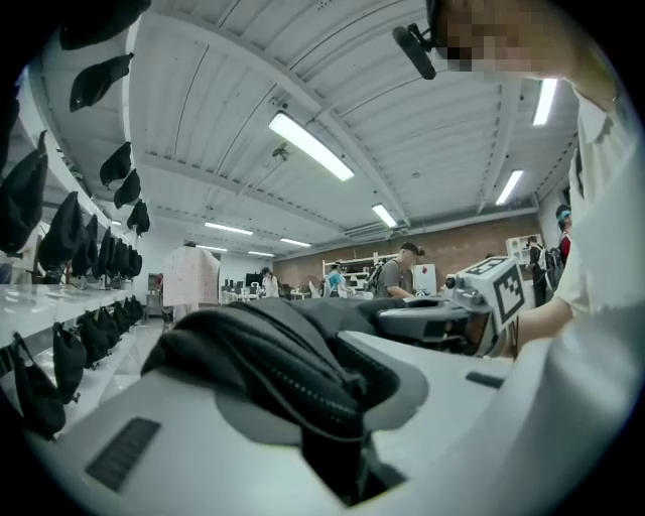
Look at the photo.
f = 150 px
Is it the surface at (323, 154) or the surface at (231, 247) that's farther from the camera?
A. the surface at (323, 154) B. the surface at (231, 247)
B.

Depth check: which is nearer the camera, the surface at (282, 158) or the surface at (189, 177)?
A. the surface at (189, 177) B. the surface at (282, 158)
B.

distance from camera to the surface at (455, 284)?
0.2 m.

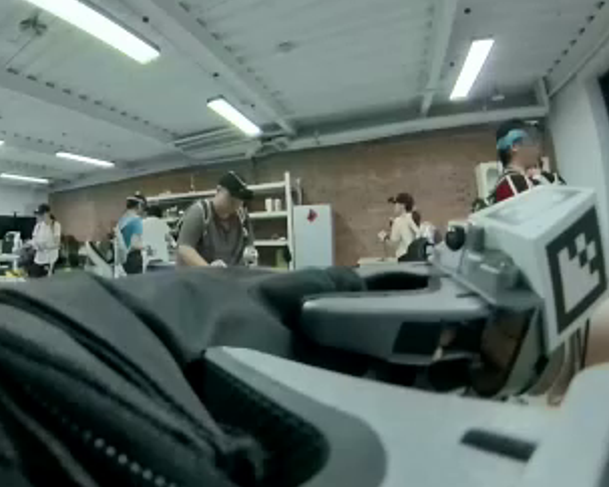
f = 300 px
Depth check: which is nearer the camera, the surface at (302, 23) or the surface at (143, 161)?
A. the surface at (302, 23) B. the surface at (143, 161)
A.

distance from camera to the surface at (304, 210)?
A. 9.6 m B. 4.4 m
B.

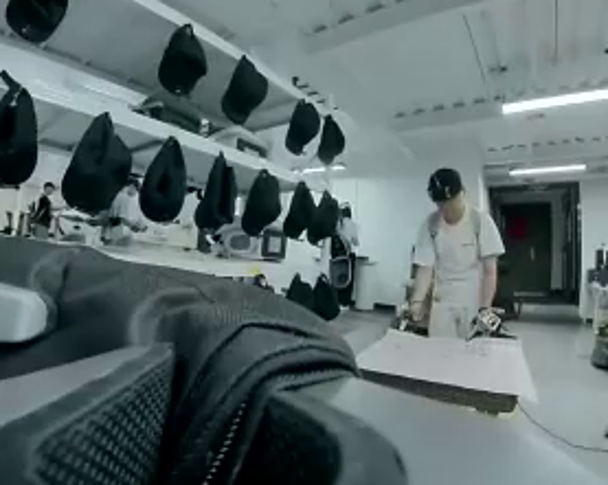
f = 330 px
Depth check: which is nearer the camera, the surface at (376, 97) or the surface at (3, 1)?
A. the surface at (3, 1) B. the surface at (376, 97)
A.

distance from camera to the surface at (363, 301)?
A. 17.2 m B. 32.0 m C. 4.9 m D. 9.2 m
C.

